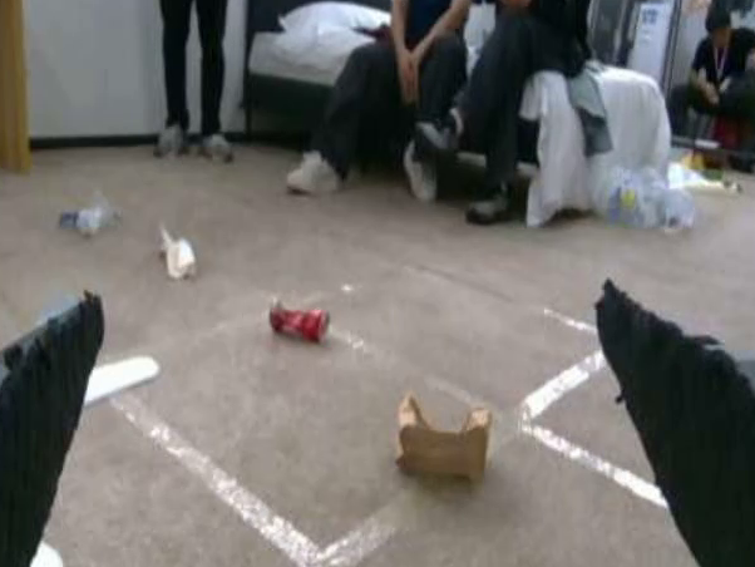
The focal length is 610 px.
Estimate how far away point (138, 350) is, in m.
1.253
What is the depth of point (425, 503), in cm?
91.1
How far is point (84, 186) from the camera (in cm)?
243.7
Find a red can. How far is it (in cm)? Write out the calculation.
Position in the image: (297, 323)
Opposite edges: (267, 317), (327, 328)
Size in pixels = √((327 − 267)² + (328 − 317)²) = 61 px
Actual size ≈ 13.8 cm
Distance = focal length × actual size / size in pixels = 610 × 13.8 / 61 = 138.0 cm
